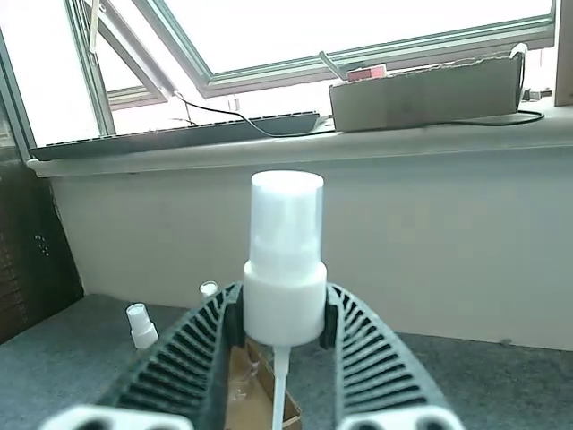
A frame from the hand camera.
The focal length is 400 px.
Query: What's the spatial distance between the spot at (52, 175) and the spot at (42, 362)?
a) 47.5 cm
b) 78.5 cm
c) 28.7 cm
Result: c)
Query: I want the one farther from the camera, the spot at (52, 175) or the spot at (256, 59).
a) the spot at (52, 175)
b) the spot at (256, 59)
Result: b)
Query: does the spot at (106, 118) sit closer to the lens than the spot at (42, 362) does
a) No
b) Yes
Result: a)
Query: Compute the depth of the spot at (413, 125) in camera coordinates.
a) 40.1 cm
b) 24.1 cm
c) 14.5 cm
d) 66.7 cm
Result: a)
